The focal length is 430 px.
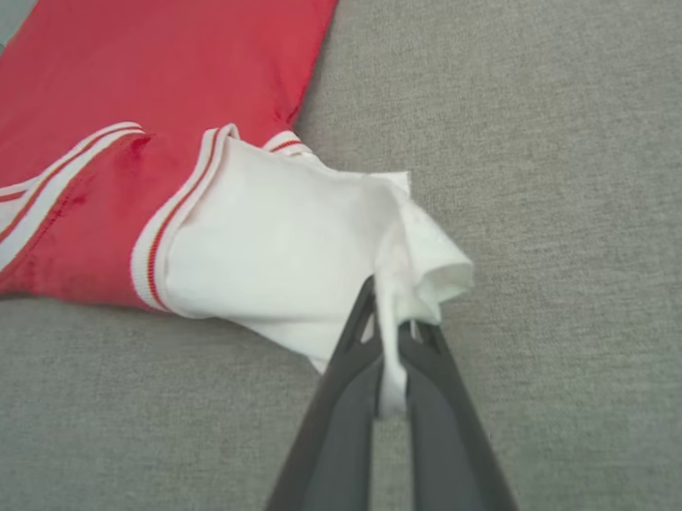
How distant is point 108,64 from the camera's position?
28.6 cm

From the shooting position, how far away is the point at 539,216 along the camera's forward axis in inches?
5.91

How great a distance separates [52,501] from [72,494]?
0.01 m

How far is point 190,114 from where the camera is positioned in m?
0.22

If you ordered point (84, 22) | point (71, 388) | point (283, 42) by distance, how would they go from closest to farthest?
1. point (71, 388)
2. point (283, 42)
3. point (84, 22)

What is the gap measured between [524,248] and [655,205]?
46mm

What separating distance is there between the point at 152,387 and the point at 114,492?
0.131ft

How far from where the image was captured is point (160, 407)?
6.93 inches

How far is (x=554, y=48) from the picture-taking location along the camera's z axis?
181mm

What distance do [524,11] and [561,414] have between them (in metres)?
0.18

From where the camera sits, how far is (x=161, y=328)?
0.19 metres

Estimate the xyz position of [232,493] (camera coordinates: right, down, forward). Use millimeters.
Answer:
(-37, 82, 153)

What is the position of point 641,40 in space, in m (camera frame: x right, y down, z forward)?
(0.127, -0.092, 0.169)

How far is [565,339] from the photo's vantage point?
0.13m

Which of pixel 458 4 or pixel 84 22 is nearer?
pixel 458 4

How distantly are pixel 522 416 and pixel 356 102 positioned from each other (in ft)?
0.51

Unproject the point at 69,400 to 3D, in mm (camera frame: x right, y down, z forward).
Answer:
(-117, 63, 195)

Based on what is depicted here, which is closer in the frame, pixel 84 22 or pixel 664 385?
pixel 664 385

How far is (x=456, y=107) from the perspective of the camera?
0.18 metres

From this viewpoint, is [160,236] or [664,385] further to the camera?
[160,236]

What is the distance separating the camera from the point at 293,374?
0.16 meters

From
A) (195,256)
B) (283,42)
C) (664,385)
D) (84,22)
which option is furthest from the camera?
(84,22)

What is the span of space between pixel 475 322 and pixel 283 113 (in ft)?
0.43
